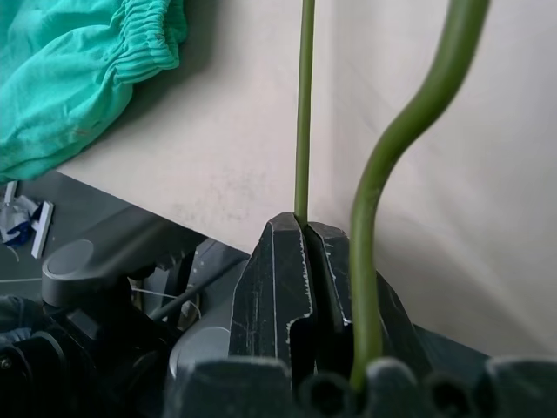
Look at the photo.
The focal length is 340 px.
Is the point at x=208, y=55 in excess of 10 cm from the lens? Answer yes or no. yes
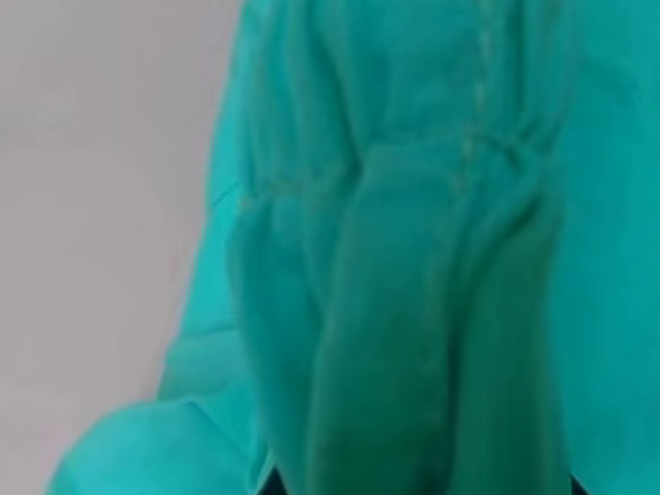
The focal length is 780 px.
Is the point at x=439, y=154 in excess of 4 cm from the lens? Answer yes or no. yes
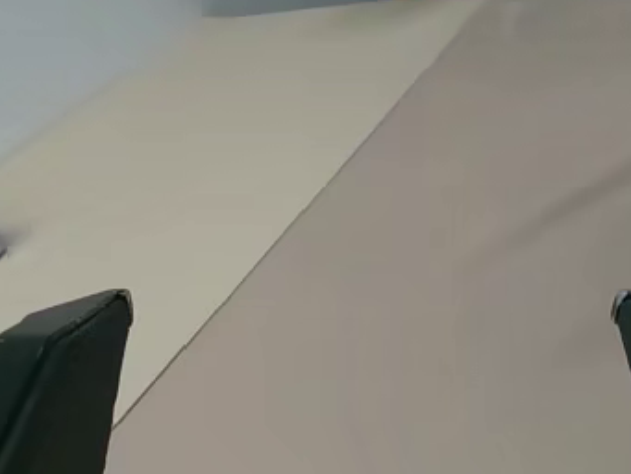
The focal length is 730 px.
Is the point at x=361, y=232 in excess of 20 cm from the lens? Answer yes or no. yes
